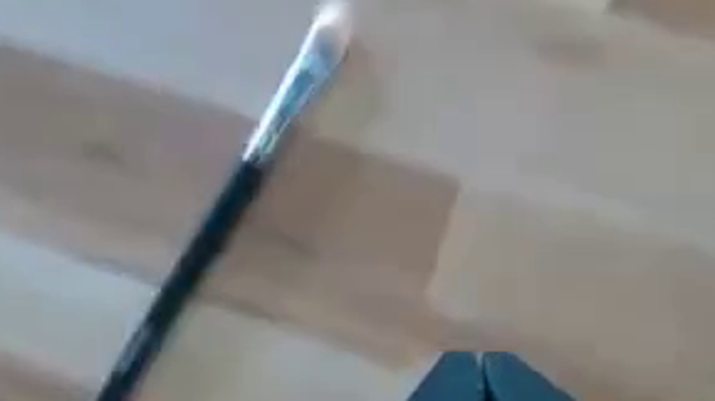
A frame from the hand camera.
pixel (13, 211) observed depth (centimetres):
20
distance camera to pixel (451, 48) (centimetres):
18
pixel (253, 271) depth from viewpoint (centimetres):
18
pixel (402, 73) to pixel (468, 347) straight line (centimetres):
6
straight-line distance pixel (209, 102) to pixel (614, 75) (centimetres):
9
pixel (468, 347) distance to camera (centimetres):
17
